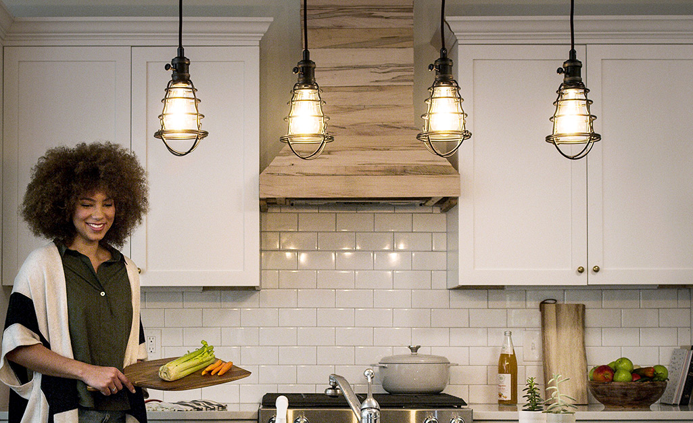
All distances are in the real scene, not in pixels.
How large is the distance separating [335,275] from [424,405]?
86 centimetres

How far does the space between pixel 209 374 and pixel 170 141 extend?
1.39 metres

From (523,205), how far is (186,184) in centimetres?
158

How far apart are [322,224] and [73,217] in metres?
1.49

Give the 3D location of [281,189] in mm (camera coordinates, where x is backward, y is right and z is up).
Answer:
(-3465, -291, 100)

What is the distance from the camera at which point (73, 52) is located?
3.64 meters

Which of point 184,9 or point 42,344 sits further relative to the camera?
point 184,9

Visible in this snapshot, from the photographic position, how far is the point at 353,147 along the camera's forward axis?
11.4 ft

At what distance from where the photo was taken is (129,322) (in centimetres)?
276

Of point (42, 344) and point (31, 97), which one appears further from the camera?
point (31, 97)

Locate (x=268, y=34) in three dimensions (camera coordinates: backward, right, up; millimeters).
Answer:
(-4047, -408, 929)

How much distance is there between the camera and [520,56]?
3.67 metres

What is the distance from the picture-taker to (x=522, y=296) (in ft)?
13.0

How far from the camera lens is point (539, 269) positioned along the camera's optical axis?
11.9 ft

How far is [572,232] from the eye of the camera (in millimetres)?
3625

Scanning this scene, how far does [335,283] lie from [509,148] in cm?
111

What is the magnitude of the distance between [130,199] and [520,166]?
1.80 m

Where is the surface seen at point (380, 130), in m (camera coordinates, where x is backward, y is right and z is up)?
(-3.50, 0.15, 0.37)

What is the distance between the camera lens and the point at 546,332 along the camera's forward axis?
389cm

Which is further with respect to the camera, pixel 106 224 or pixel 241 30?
pixel 241 30

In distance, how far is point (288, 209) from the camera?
13.0 feet
